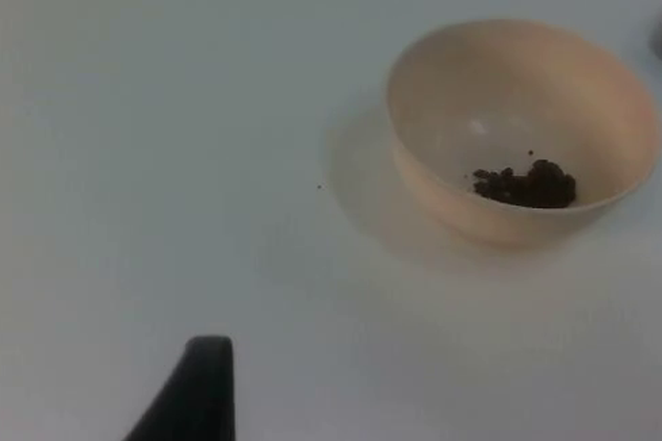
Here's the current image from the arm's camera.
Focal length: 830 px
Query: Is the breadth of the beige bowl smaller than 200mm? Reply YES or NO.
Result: YES
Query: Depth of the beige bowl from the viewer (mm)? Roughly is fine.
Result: Roughly 525mm
